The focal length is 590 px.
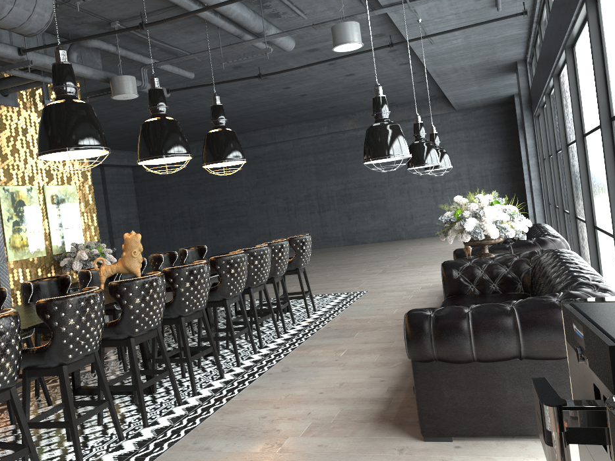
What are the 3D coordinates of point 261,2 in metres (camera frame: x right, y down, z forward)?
(-0.63, -3.14, 8.01)

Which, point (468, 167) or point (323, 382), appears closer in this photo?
point (323, 382)

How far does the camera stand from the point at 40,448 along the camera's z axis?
163 inches

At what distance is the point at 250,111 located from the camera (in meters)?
16.3

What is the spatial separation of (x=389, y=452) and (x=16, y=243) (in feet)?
22.6

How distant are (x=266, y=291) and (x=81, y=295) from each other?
10.3ft

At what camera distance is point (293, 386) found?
4847 millimetres

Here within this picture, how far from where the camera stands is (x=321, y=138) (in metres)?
19.7

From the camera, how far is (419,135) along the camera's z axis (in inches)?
261

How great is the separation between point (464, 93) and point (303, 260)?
29.8 ft

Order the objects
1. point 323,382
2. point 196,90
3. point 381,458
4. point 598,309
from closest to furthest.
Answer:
1. point 598,309
2. point 381,458
3. point 323,382
4. point 196,90

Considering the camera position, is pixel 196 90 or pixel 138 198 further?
pixel 138 198

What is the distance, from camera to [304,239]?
769cm

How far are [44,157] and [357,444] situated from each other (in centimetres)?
366

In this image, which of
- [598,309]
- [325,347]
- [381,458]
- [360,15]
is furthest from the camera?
[360,15]

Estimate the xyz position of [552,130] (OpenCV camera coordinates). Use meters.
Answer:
(3.58, -1.46, 8.56)

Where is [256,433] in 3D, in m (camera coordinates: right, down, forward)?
(-0.34, 1.35, 3.92)

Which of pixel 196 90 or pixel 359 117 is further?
pixel 359 117

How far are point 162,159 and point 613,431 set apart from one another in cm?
659

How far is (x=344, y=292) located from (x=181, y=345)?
14.6 ft

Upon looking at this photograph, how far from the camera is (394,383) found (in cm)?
460

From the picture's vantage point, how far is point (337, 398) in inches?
174

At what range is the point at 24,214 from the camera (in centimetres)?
854
